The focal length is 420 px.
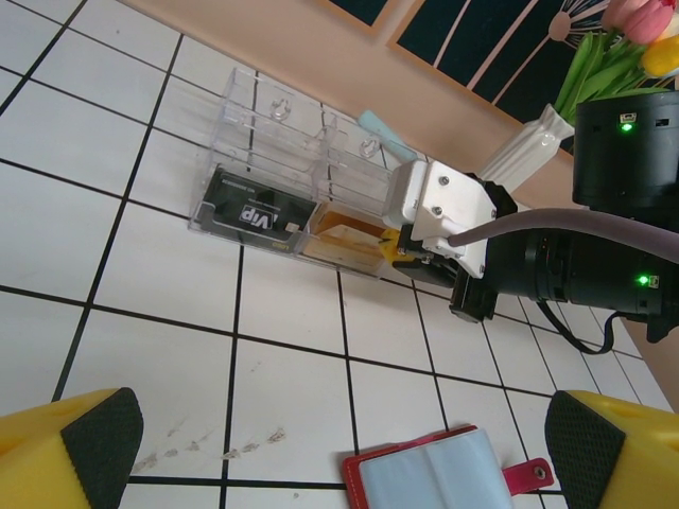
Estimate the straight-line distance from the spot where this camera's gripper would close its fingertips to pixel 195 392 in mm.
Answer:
210

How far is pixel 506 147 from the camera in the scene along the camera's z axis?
23.05 inches

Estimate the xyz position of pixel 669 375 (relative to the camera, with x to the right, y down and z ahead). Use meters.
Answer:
(0.551, 0.197, 0.689)

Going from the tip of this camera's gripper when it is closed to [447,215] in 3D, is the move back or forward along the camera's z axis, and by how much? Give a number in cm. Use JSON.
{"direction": "forward", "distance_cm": 15.9}

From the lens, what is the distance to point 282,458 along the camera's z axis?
27.8 cm

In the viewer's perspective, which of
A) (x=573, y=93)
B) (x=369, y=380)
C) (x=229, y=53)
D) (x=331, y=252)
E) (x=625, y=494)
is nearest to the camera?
(x=625, y=494)

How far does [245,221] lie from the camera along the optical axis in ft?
1.154

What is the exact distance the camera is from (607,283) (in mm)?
239

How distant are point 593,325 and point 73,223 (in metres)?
0.708

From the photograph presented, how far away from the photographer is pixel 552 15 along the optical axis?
0.580 m

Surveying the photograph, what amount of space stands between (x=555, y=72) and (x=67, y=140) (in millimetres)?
664

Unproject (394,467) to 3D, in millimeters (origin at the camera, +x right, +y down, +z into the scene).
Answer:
(42, 155, 308)

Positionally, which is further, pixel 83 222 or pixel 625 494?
pixel 83 222

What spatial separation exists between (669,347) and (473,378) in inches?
19.85

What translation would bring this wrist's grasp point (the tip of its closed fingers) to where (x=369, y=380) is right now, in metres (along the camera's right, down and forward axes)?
(0.026, 0.071, 0.263)

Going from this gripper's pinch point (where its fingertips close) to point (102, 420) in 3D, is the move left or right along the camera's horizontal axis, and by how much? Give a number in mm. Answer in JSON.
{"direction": "left", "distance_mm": 47}

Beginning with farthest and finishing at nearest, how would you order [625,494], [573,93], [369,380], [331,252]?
[573,93] > [331,252] > [369,380] > [625,494]

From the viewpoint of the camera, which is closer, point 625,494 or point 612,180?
point 625,494

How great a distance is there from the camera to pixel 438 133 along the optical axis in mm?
709

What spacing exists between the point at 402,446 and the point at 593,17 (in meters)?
0.633

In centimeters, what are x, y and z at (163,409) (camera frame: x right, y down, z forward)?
(-10.7, 9.4, 25.7)

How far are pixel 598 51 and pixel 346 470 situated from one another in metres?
0.536

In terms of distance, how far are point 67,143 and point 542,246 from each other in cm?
36.3

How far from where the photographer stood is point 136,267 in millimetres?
303

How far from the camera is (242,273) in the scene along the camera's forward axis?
0.351m

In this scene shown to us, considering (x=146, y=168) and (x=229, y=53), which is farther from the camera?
(x=229, y=53)

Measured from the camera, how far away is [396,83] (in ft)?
2.081
